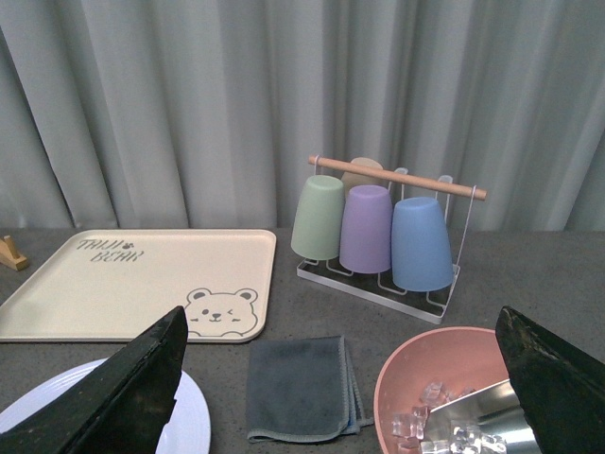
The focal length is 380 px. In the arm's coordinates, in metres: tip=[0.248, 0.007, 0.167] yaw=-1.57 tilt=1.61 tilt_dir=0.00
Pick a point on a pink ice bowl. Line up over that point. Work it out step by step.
Pink ice bowl: pixel (444, 398)
Going straight down, the gripper lands: below the image
Offset right in the image ≈ 0.125 m
Offset up in the image ≈ 0.174 m
Image right, in the arm's axes = (cos(yaw), sin(yaw)) = (cos(-1.57), sin(-1.57)) = (0.001, -1.000)
Image up, in the arm's axes = (-sin(yaw), cos(yaw)) = (1.000, 0.001)
Move = offset right × image right + offset up × image up = 0.125 × (0.001, -1.000) + 0.174 × (1.000, 0.001) = (0.174, -0.125) m
Goal = tip + move = (0.248, 0.007) + (0.174, -0.125) = (0.422, -0.118) m
Distance to move = √(0.174² + (-0.125)²) = 0.214 m
Lined up already (within 0.02 m)? 0.214 ≥ 0.02, so no
